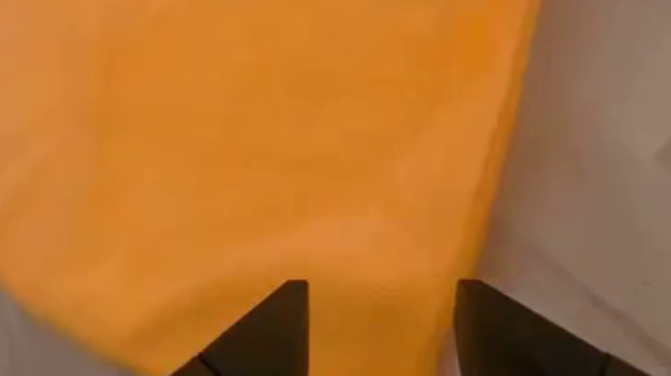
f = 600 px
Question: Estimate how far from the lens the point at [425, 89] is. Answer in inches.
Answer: about 8.8 in

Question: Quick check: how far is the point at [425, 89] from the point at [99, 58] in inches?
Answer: about 6.0 in

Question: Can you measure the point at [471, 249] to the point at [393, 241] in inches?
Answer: about 1.0 in

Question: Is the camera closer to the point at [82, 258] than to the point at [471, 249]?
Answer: no

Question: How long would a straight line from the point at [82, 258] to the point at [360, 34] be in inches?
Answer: about 5.7 in

